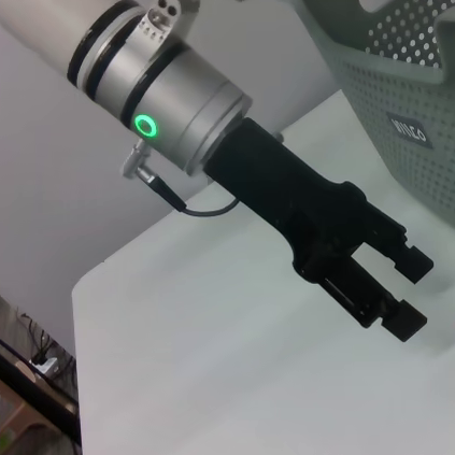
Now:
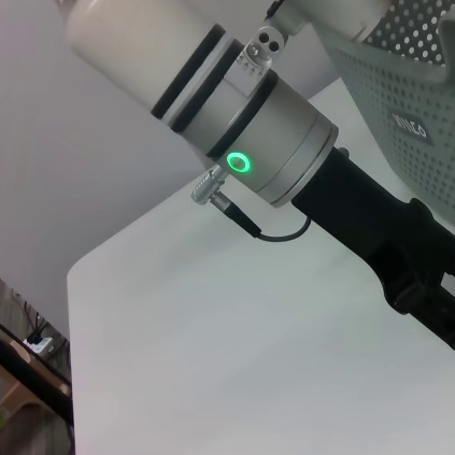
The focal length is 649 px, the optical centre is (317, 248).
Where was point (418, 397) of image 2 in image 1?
[425, 398]
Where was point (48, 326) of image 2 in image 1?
[54, 345]
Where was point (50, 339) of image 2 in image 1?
[55, 359]
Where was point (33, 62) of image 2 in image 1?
[37, 81]
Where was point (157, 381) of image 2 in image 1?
[164, 391]
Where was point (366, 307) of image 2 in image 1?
hidden
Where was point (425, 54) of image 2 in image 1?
[422, 63]
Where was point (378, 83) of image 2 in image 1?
[376, 89]
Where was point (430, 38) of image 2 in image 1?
[427, 47]
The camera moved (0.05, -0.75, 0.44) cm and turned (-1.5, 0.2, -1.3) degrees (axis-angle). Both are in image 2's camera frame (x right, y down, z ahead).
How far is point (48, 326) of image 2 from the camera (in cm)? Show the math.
Match in image 1: (54, 345)
Lens distortion: small
Without the rotation = (54, 345) rotated by (1.5, -0.2, 1.3) degrees = (50, 322)
Parallax in y = 322 - 326 = -4 px, too small to triangulate
Estimated depth ≈ 236.5 cm
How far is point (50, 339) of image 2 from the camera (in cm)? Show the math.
Match in image 1: (55, 359)
Lens distortion: small
Without the rotation = (55, 359) rotated by (1.5, -0.2, 1.3) degrees = (51, 336)
Parallax in y = 336 - 339 = -3 px, too small to triangulate
Estimated depth ≈ 228.1 cm
